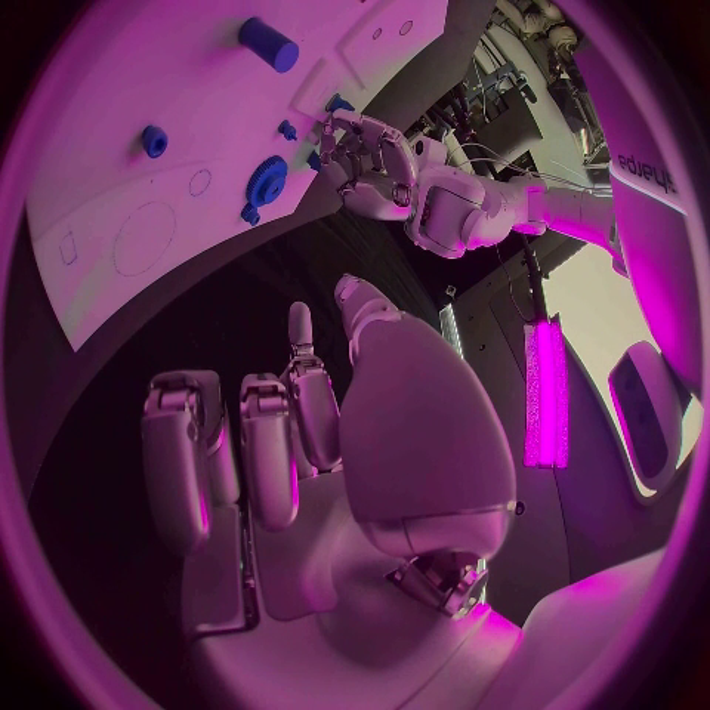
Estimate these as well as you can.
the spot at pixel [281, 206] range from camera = 0.303 m
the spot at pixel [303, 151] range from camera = 0.222 m
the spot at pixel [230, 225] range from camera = 0.212 m
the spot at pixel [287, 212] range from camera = 0.342 m
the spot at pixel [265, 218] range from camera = 0.285 m
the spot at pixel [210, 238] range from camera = 0.194 m
